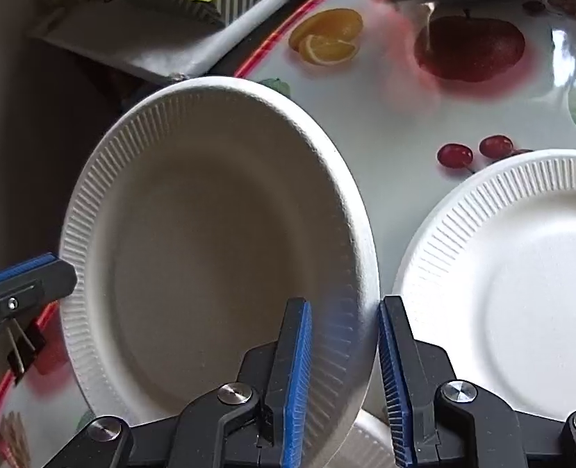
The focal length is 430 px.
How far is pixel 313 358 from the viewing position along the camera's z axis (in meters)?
0.13

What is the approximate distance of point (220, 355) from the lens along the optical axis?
0.16 m

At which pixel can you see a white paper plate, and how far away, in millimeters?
[215,241], 170 millimeters

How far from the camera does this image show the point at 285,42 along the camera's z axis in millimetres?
344

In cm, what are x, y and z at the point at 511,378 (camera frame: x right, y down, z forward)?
(9.4, 6.4, 15.9)

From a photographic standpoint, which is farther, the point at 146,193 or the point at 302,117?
the point at 146,193

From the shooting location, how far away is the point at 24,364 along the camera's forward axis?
0.29m

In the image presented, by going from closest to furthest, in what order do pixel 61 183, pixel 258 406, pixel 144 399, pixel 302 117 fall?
pixel 258 406 → pixel 302 117 → pixel 144 399 → pixel 61 183

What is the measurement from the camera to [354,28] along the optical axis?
319mm

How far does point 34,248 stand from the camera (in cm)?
104.9

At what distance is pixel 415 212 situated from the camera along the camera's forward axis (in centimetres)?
22.3

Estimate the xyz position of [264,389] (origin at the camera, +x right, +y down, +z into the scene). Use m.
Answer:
(-0.006, 0.034, 0.088)

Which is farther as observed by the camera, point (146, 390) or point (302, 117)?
point (146, 390)

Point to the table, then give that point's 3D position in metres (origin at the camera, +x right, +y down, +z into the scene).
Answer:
(548, 89), at (0.164, -0.090, 0.223)

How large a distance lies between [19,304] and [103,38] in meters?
0.53

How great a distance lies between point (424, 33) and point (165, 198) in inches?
9.14

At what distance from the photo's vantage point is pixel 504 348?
16.6 cm

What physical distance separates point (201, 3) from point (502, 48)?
0.30m
